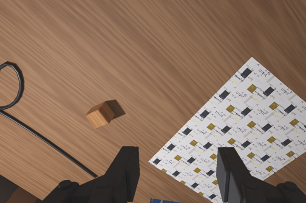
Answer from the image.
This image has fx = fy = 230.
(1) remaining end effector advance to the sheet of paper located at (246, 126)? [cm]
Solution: 27.5cm more.
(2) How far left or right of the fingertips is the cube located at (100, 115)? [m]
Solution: That's 0.138m left.
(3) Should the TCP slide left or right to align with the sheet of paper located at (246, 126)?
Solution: Hmm, right.
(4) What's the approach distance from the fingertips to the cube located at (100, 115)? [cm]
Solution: Something like 26.4cm.
